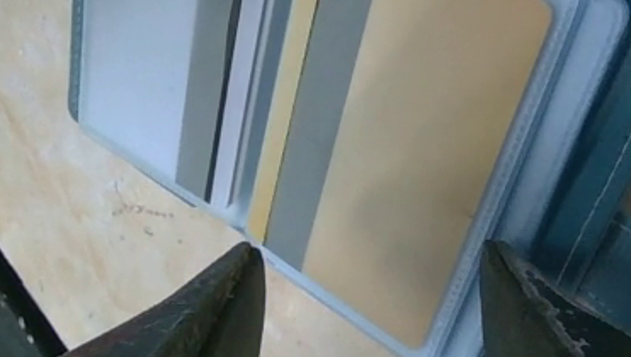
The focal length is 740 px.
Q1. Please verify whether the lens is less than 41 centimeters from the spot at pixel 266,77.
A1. Yes.

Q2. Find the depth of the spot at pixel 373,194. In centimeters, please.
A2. The spot at pixel 373,194 sits about 16.0 centimeters away.

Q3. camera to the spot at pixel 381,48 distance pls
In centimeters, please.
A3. That's 14.6 centimeters.

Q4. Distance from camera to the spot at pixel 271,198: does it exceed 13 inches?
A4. No.

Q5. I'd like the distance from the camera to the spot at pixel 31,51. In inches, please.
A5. It's about 9.9 inches away.

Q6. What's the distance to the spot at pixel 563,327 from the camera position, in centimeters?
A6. Somewhere near 9.5 centimeters.

